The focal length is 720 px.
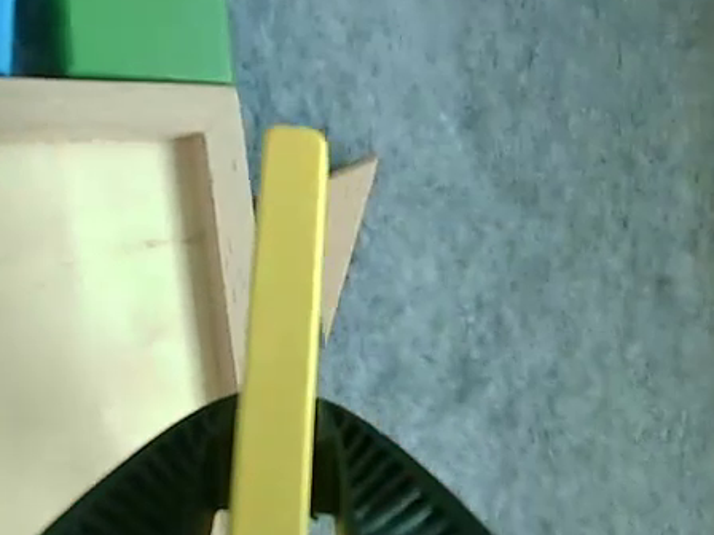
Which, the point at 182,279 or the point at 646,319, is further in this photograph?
the point at 646,319

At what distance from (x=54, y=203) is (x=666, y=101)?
0.728 ft

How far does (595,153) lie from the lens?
0.789 ft

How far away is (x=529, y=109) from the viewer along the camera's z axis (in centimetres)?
22.1

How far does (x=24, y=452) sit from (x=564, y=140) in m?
0.18

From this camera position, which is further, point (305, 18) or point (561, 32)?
point (561, 32)

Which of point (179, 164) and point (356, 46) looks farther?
point (356, 46)

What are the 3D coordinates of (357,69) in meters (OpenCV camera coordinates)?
(0.000, -0.049, 0.180)

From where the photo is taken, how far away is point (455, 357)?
0.20 metres

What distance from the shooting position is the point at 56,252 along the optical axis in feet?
0.43

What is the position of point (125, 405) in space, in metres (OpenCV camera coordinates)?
(-0.046, 0.027, 0.139)

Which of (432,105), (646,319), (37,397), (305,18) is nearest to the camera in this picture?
(37,397)

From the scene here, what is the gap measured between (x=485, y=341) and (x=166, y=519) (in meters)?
0.13

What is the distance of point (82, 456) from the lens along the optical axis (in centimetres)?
13.3

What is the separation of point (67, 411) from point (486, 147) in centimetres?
13.4

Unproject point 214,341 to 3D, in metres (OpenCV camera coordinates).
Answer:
(-0.029, 0.015, 0.147)

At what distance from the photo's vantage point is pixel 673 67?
0.892 ft

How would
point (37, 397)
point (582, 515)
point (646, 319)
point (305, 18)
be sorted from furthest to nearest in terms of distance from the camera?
point (646, 319) → point (582, 515) → point (305, 18) → point (37, 397)

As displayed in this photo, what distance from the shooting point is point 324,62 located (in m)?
0.17

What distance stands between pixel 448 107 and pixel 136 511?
0.14 meters

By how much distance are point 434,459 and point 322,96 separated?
0.10 metres

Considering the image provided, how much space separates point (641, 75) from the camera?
0.849 feet

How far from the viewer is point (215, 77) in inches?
5.75
